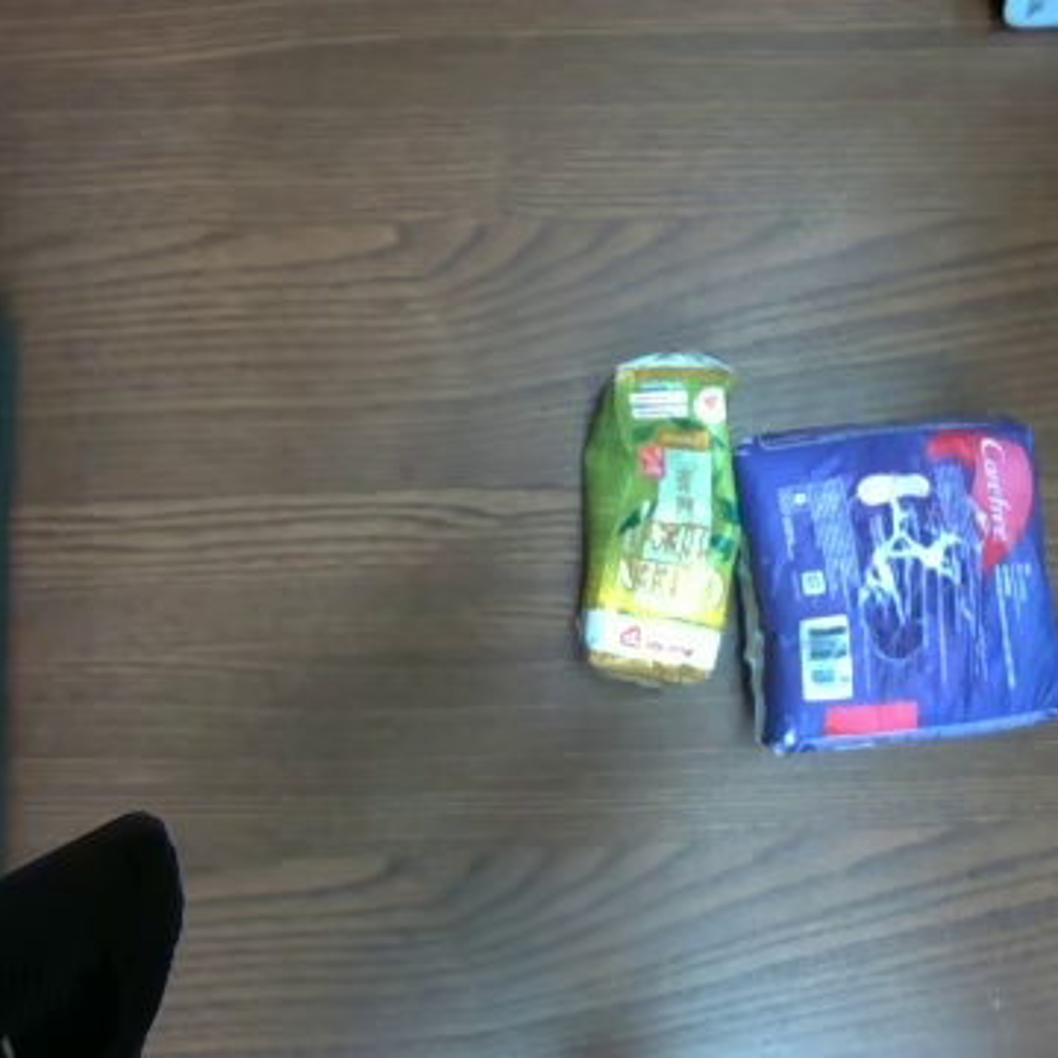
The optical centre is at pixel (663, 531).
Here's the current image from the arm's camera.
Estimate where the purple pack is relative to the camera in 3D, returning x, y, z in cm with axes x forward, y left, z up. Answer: (37.7, -9.6, -4.7)
